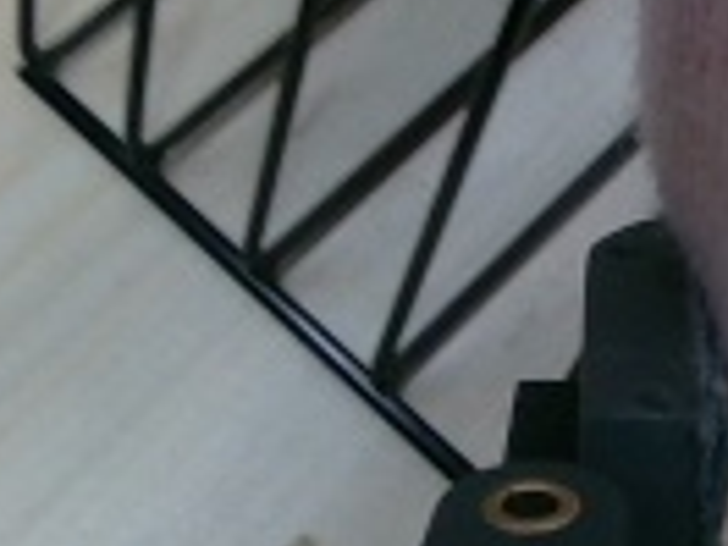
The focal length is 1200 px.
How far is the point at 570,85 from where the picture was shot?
23.7 cm

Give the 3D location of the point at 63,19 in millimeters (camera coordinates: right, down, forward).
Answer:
(-58, -51, 255)

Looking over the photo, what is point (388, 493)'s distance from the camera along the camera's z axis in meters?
0.214

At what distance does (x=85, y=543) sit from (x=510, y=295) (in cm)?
8.4

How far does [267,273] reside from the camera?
229 millimetres

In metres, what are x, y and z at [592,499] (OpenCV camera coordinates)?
(0.014, 0.014, 0.073)

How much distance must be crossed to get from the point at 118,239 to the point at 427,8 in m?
0.075

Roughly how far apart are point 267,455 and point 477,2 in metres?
0.100

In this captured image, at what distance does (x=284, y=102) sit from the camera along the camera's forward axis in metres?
0.200

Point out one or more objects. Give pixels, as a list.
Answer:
- wire rack [306,46]

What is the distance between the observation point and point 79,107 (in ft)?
0.803

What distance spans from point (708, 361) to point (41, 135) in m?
0.185

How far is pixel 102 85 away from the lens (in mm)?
248

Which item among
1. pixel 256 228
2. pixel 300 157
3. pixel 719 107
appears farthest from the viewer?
pixel 300 157

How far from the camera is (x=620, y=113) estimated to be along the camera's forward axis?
234 mm

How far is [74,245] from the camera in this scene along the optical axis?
238mm

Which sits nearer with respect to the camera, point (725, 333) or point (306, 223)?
point (725, 333)

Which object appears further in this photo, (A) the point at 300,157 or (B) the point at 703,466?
(A) the point at 300,157
